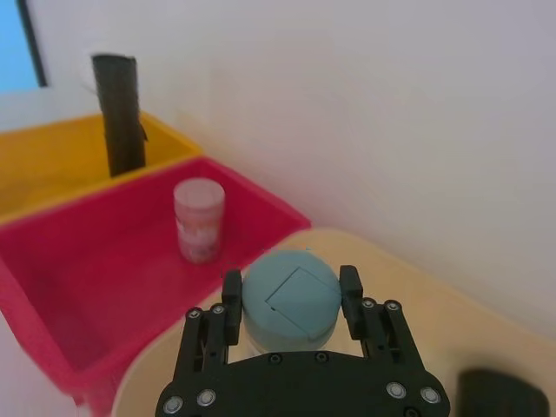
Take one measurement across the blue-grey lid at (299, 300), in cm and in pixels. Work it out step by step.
Actual size ≈ 4.7 cm
Opposite edges: (242, 300), (340, 300)
Apparent size = 340 - 242 = 98 px
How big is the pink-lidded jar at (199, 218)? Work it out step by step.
Actual size ≈ 8.9 cm
Opposite edges: (199, 177), (199, 262)
Apparent size = 262 - 177 = 85 px
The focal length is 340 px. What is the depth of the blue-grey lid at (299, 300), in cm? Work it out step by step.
Depth = focal length × actual size / apparent size = 340 × 4.7 / 98 = 16.3 cm
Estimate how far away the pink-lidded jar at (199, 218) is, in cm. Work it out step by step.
Depth = focal length × actual size / apparent size = 340 × 8.9 / 85 = 35.6 cm
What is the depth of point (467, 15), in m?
0.24
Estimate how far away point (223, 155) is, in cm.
49.3
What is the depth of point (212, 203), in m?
0.33
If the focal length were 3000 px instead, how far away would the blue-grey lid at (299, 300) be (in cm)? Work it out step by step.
Depth = focal length × actual size / apparent size = 3000 × 4.7 / 98 = 143.9 cm
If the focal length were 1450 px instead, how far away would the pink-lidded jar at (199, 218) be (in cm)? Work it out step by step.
Depth = focal length × actual size / apparent size = 1450 × 8.9 / 85 = 151.8 cm
